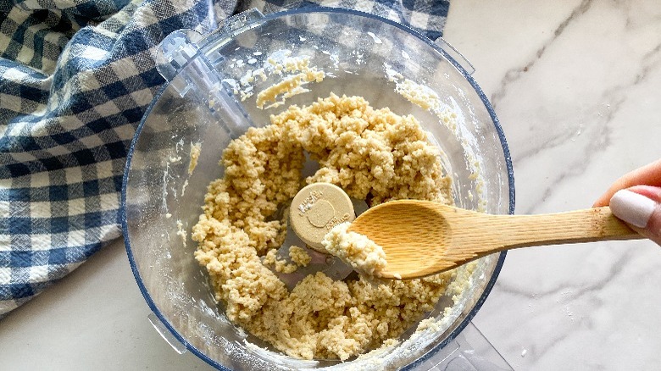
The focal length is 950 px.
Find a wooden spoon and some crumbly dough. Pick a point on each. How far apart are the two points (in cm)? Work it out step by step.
Wooden spoon: pixel (473, 233), depth ≈ 49.5 cm
Crumbly dough: pixel (275, 181), depth ≈ 59.0 cm
Difference across the image ≈ 11.1 cm
Depth difference = 59.0 − 49.5 = 9.5 cm
Total distance = √(difference across the image² + depth difference²) = √(11.1² + 9.5²) = 14.6 cm
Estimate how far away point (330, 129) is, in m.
0.575
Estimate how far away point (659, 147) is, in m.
0.601
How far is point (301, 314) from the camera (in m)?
0.564
